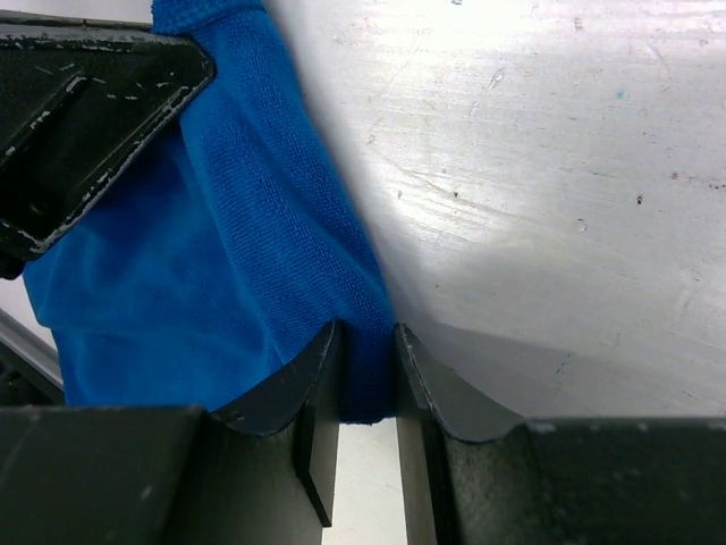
camera depth of the surface at (301, 503) (centimetres)	8
d(the surface at (709, 265), the surface at (507, 500)) (centimetres)	9
est. distance the surface at (146, 246) to the surface at (90, 101) (centimetres)	7
distant one of the surface at (146, 246), the surface at (96, 130)	surface at (146, 246)
the surface at (507, 500) depth from viewpoint (centimetres)	4
the surface at (90, 101) depth (centimetres)	13
distance to the surface at (214, 283) minus distance to the surface at (709, 265) (centimetres)	8
